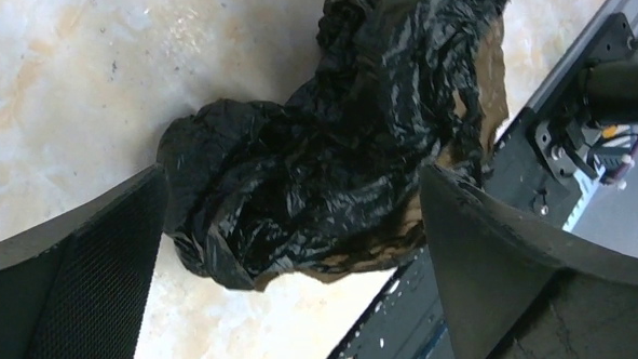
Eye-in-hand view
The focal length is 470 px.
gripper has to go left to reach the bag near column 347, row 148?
No
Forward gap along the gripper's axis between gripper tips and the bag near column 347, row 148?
~46 mm
